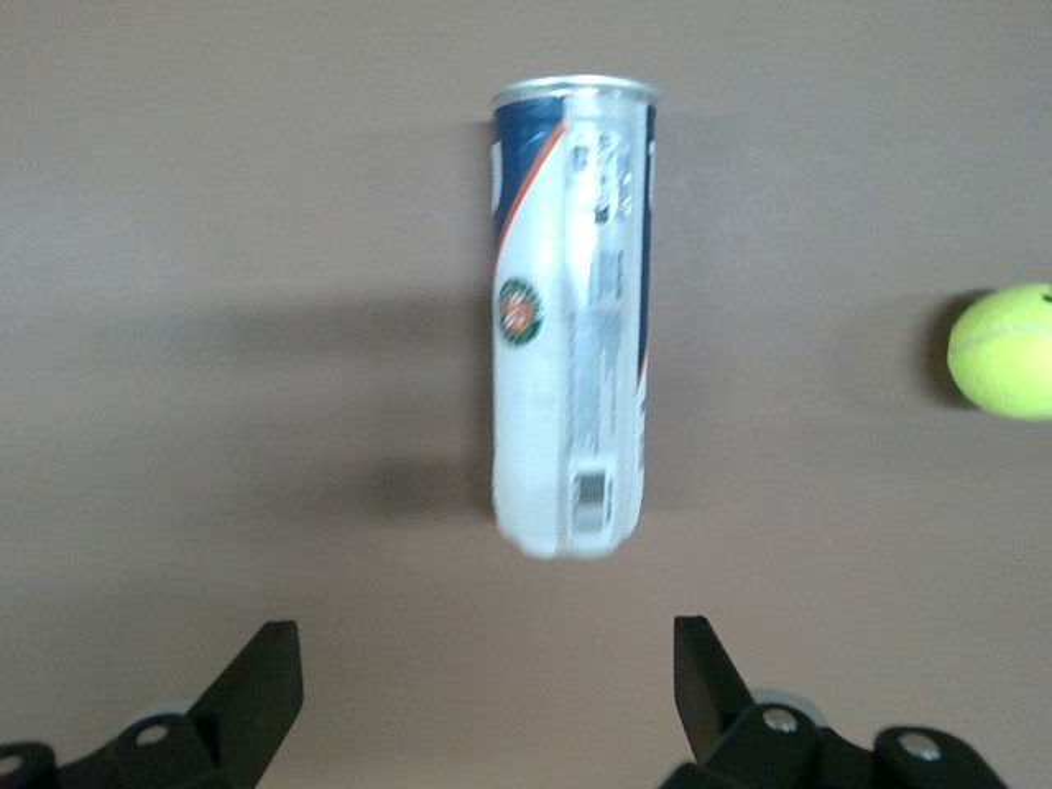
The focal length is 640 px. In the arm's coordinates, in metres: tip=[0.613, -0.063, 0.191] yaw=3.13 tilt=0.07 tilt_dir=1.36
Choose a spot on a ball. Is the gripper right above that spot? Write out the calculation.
Ball: at (998, 354)
Going straight down, the gripper lands at: (507, 471)
Error right in the image ≈ 0.233 m
Error up in the image ≈ 0.050 m
Image right, in the arm's axes = (cos(yaw), sin(yaw)) = (cos(3.13), sin(3.13)) = (-1.000, 0.012)
Image up, in the arm's axes = (-sin(yaw), cos(yaw)) = (-0.012, -1.000)
Move = error right · image right + error up · image up = 0.233 · (-1.000, 0.012) + 0.050 · (-0.012, -1.000) = (-0.234, -0.047) m
Target = tip + move = (0.613, -0.063) + (-0.234, -0.047) = (0.379, -0.110) m
Length of the move = √((-0.234)² + (-0.047)²) = 0.239 m
Lined up (within 0.02 m)? 0.239 ≥ 0.02, so no
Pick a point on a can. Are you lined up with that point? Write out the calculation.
Can: at (576, 135)
Going straight down, the gripper lands at: (507, 471)
Error right in the image ≈ 0.031 m
Error up in the image ≈ 0.144 m
Image right, in the arm's axes = (cos(yaw), sin(yaw)) = (cos(3.13), sin(3.13)) = (-1.000, 0.012)
Image up, in the arm's axes = (-sin(yaw), cos(yaw)) = (-0.012, -1.000)
Move = error right · image right + error up · image up = 0.031 · (-1.000, 0.012) + 0.144 · (-0.012, -1.000) = (-0.033, -0.144) m
Target = tip + move = (0.613, -0.063) + (-0.033, -0.144) = (0.580, -0.207) m
Length of the move = √((-0.033)² + (-0.144)²) = 0.148 m
Lined up (within 0.02 m)? 0.148 ≥ 0.02, so no
